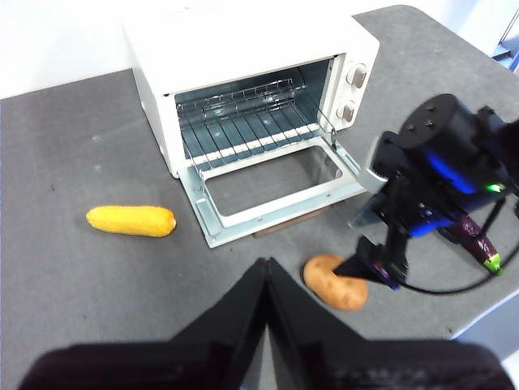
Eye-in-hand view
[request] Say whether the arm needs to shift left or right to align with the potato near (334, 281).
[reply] right
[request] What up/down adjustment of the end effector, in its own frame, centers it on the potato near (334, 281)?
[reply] down: 219 mm
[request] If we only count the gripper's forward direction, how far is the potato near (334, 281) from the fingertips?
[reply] 331 mm
